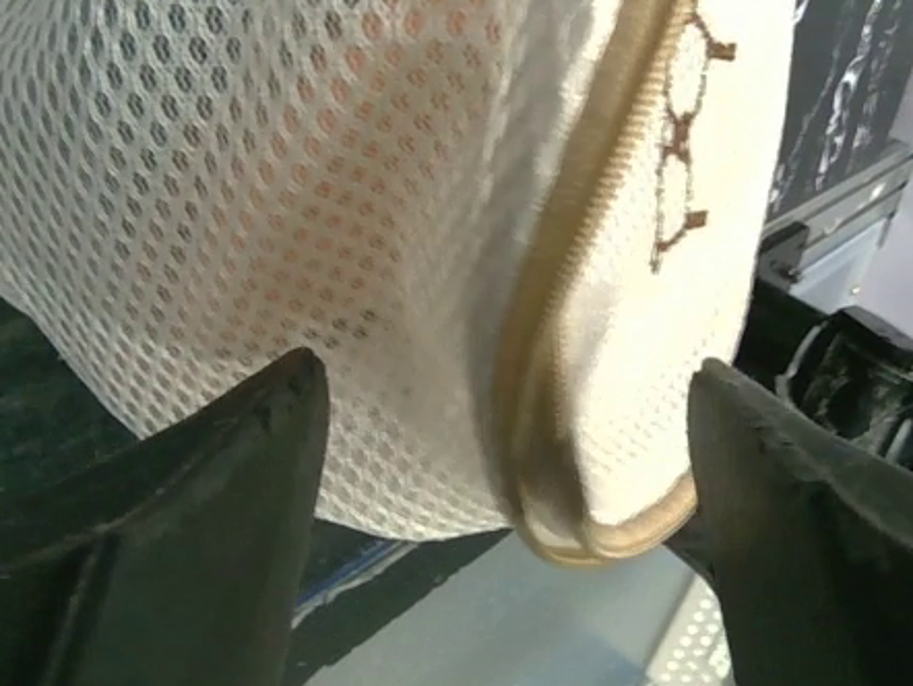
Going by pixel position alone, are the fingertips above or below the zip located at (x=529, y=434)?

above

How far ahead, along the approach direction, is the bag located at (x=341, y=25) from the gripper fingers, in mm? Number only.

18

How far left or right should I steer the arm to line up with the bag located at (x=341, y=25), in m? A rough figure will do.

left by 0.02

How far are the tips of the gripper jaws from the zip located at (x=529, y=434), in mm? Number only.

20

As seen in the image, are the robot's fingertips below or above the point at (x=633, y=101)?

below

